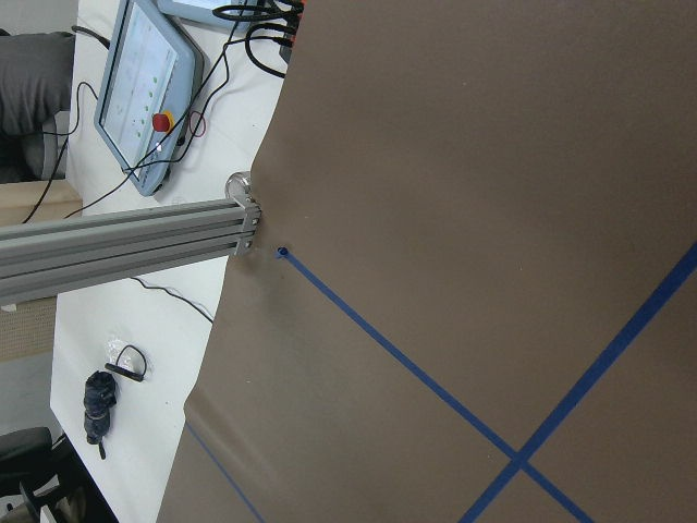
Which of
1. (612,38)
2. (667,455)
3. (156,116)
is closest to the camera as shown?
(612,38)

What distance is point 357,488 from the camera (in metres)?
0.58

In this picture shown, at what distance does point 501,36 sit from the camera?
0.38 metres

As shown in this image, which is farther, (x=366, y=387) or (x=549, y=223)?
(x=366, y=387)

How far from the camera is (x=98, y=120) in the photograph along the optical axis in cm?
95.2

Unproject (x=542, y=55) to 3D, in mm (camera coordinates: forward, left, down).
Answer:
(364, -140, -148)

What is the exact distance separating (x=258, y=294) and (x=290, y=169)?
169 mm

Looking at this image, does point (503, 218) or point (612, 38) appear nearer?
point (612, 38)

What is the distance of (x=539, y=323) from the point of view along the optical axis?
40.4 cm

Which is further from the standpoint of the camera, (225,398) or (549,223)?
(225,398)

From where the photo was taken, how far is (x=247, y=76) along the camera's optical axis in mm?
713

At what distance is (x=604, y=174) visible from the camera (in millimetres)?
353

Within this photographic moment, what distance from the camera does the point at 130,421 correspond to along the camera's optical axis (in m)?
1.20

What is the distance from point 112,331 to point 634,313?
43.63 inches

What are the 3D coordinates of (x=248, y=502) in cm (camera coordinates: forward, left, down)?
(73.6, 14.8, 35.5)

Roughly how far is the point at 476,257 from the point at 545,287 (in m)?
0.06

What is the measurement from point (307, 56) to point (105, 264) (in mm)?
281

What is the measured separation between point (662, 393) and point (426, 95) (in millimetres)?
292

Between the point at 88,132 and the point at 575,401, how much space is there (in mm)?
1054

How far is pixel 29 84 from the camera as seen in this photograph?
110.8cm

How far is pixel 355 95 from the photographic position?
0.47 meters

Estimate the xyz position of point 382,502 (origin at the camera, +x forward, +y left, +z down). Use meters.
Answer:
(0.558, -0.037, 0.269)

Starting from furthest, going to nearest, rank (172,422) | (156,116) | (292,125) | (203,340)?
(172,422) → (203,340) → (156,116) → (292,125)
